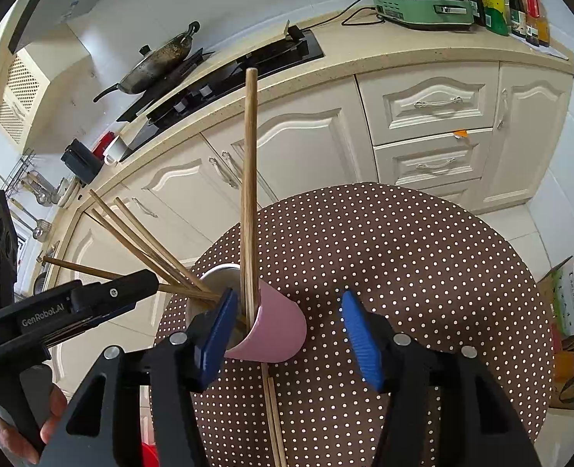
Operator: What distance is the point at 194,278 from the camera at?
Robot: 0.196 meters
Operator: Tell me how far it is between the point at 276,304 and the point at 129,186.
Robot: 0.776 meters
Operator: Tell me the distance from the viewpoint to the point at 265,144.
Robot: 0.581 meters
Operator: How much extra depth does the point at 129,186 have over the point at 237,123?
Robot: 0.174 meters
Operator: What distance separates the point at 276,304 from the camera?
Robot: 0.193 meters
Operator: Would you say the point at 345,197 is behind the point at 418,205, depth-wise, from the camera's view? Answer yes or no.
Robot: yes
